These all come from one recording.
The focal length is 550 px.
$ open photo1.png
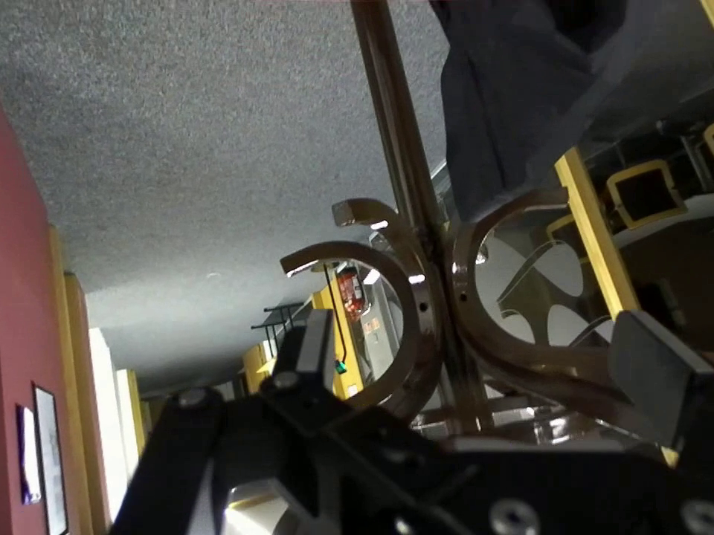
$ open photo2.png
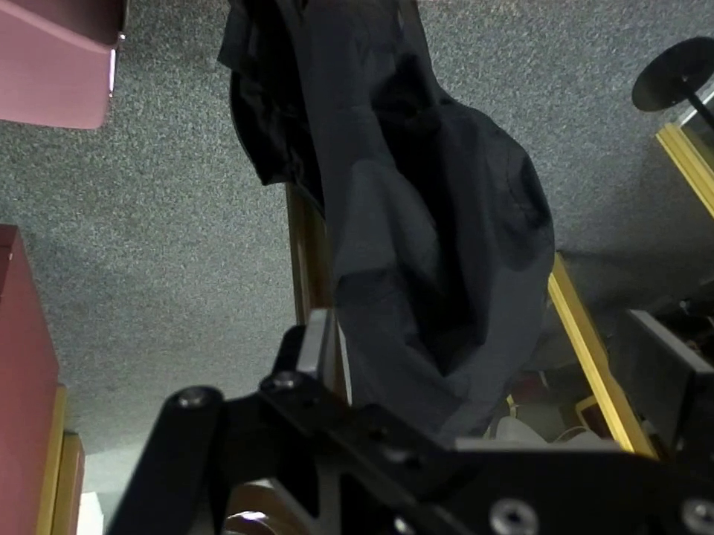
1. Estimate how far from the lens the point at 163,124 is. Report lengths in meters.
1.89 m, roughly.
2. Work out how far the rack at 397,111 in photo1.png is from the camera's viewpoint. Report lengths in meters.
0.53 m from the camera.
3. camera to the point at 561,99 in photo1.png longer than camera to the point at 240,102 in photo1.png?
no
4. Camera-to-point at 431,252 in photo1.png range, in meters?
Roughly 0.47 m.
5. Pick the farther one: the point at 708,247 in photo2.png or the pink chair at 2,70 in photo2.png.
The point at 708,247 in photo2.png, by depth.
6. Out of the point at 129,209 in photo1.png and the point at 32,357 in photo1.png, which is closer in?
Closer: the point at 32,357 in photo1.png
